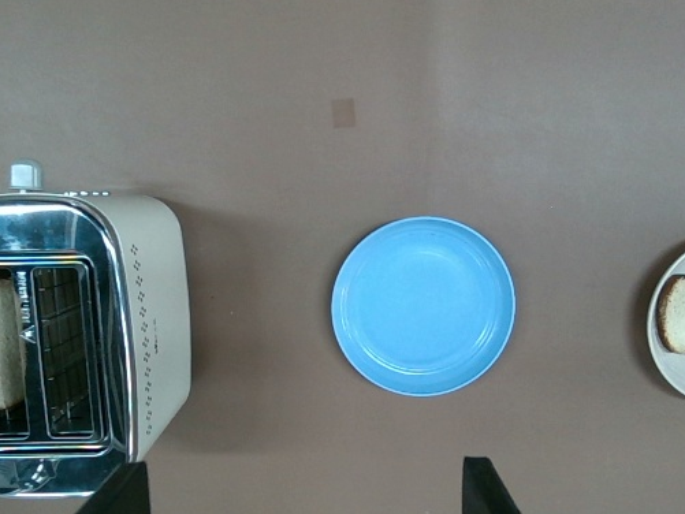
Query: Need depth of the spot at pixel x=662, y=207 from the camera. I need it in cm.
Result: The depth is 58.2 cm.
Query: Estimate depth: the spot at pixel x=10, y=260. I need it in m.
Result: I'd say 0.403 m.
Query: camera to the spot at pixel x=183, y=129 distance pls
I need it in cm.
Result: Approximately 57.0 cm.
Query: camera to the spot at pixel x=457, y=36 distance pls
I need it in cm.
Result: The spot at pixel x=457, y=36 sits about 56.0 cm away.
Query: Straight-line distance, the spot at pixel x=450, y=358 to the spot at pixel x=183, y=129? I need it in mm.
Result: 385 mm or so.
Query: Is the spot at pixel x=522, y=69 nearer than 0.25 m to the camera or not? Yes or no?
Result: No
